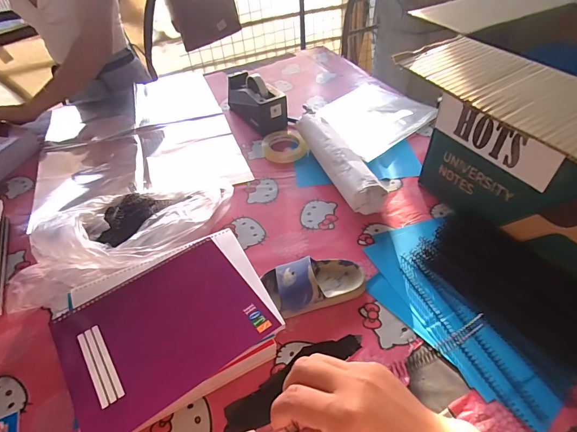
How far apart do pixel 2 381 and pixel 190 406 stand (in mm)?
275

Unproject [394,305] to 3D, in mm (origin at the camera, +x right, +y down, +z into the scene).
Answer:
(164, 140, 560)

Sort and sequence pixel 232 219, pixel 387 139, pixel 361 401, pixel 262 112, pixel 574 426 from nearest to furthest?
pixel 361 401
pixel 574 426
pixel 232 219
pixel 262 112
pixel 387 139

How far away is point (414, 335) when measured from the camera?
0.525 m

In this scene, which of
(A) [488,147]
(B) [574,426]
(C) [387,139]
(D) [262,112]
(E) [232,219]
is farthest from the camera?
(C) [387,139]

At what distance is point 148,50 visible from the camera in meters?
1.604

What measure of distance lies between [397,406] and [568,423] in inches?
14.00

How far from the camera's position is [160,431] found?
444 mm

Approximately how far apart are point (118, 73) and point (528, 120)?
115.6 cm

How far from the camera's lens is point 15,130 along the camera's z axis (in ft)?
2.873

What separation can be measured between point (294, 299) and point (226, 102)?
2.337ft

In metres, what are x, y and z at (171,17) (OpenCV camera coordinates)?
(-0.519, -0.883, 1.567)

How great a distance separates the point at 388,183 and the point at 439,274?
0.251 m

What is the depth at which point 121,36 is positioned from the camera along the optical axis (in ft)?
3.611

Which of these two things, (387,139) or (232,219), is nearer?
(232,219)

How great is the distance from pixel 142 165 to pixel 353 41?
1754mm

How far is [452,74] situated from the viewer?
477 millimetres

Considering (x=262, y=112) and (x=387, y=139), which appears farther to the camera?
(x=387, y=139)

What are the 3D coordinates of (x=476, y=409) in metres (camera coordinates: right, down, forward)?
(0.234, 0.242, 0.453)

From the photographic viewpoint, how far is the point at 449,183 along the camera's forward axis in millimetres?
674

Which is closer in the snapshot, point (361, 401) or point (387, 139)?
point (361, 401)

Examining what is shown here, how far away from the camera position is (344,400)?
8.88 inches

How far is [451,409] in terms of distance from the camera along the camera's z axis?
452 mm
